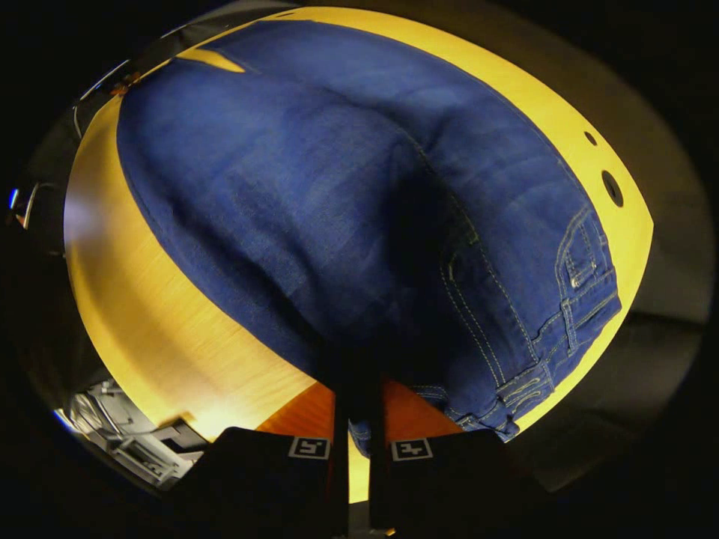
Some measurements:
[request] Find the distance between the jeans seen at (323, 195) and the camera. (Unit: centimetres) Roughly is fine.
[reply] The depth is 13 centimetres.
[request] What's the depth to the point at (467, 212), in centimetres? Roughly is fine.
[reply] 14 centimetres from the camera.
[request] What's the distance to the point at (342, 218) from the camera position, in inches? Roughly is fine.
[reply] That's 5 inches.
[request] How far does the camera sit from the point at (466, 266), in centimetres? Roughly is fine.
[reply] Depth: 14 centimetres.
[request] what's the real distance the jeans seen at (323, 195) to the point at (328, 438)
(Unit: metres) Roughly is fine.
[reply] Close to 0.14 metres.
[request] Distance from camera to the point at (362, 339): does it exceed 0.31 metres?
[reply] no
